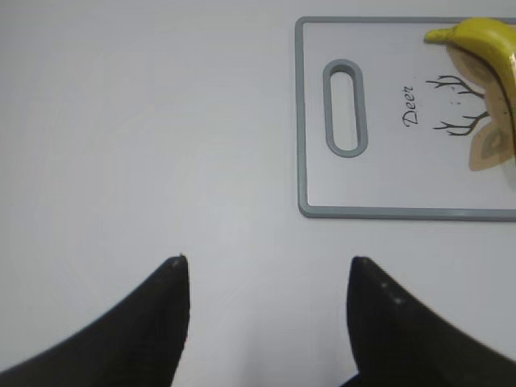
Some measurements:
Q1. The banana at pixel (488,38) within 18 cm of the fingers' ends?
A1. No

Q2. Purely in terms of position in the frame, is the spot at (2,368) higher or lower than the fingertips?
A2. Lower

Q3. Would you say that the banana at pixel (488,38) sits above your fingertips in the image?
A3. Yes

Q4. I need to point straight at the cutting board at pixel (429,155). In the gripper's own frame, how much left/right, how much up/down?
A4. Right: 15.6 cm; down: 3.6 cm

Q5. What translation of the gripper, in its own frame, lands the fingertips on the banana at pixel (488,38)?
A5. Right: 22.1 cm; up: 6.7 cm; forward: 31.9 cm

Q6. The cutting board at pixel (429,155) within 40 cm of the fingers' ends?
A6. Yes

